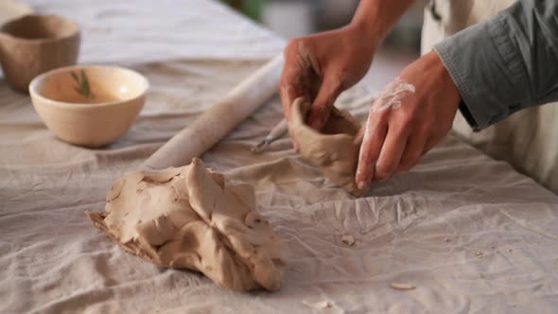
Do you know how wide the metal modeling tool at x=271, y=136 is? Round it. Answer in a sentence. It measures about 1 cm.
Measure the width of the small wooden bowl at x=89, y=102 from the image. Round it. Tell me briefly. roughly 14 cm
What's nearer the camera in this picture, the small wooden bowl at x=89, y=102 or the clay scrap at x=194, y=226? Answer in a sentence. Pretty sure it's the clay scrap.
